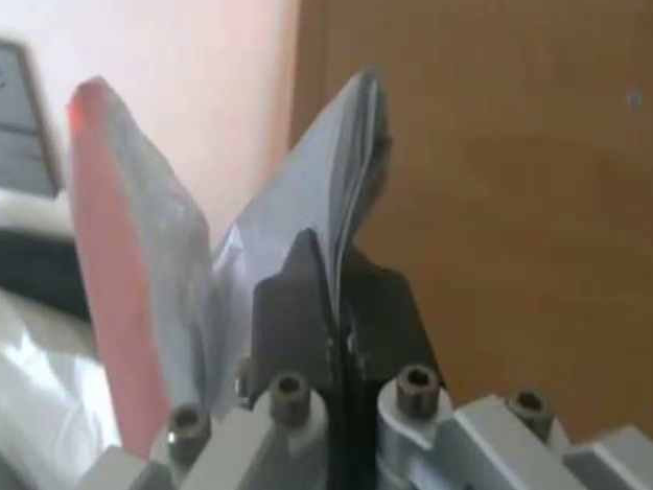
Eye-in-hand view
1. how much further is pixel (89, 367) than pixel (345, 31) from the cam
Along the optical axis, pixel (89, 367) is offset behind pixel (345, 31) by 38.6 centimeters.
2. Let me check the distance from pixel (178, 10) to pixel (63, 471).
In the real scene, pixel (178, 10) and pixel (63, 471) are separated by 46.6 centimeters, point to point.
3. Tell me how far into the scene pixel (602, 322) sits, measured from the camera.
From where the picture was taken, pixel (602, 322) is about 19.3 centimeters away.
